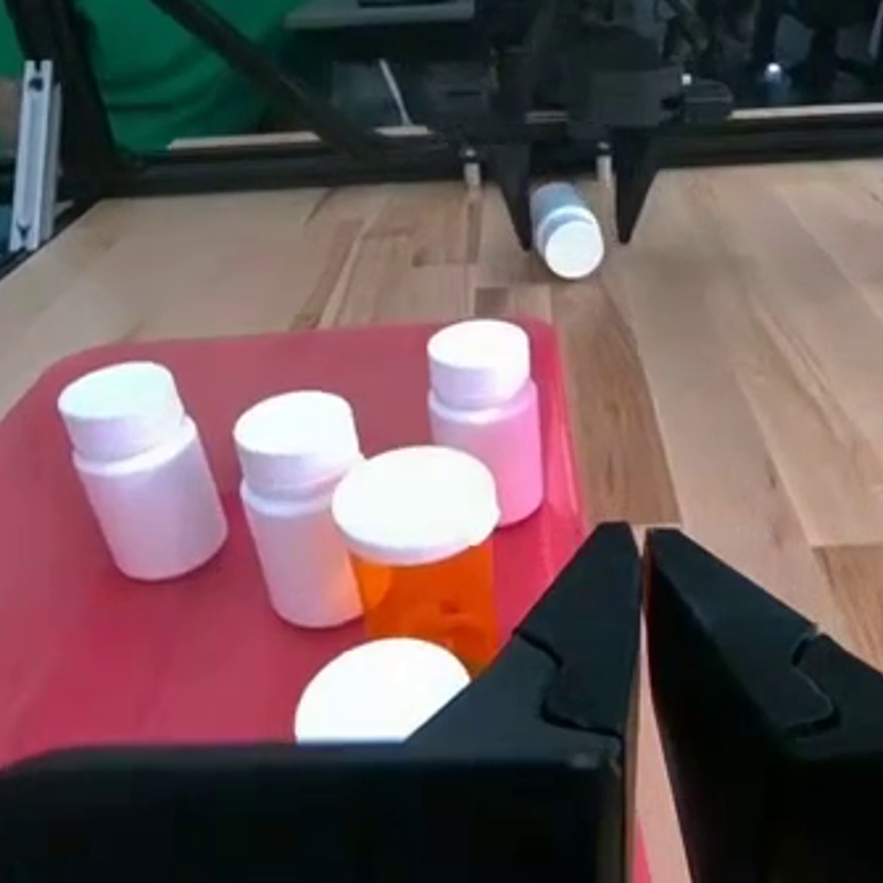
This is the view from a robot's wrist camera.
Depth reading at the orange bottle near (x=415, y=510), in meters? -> 0.233
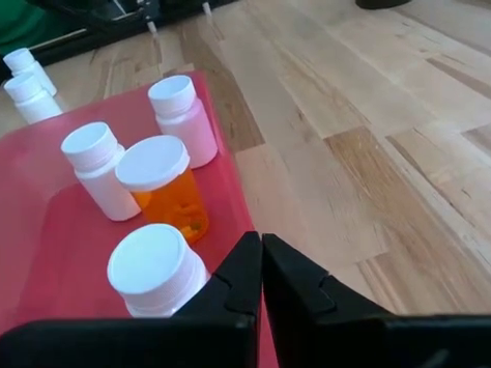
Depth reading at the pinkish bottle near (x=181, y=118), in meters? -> 0.262
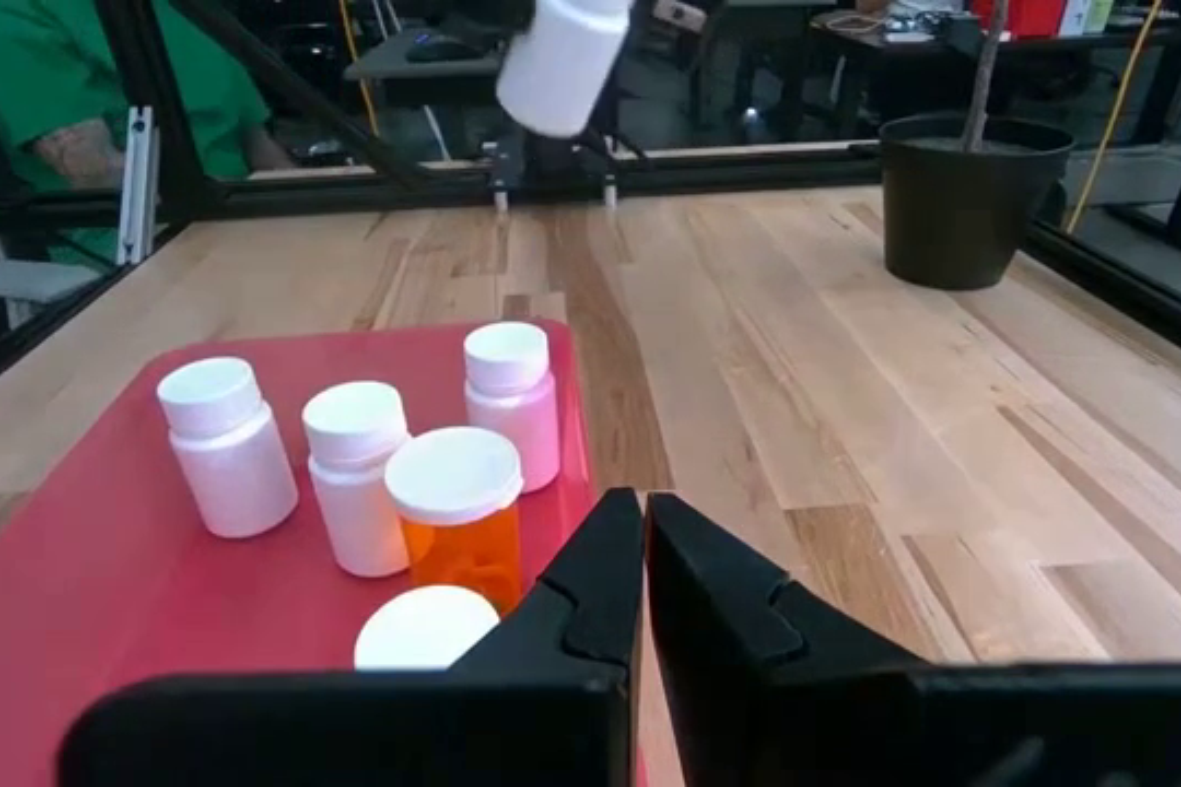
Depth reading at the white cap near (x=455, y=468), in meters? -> 0.237
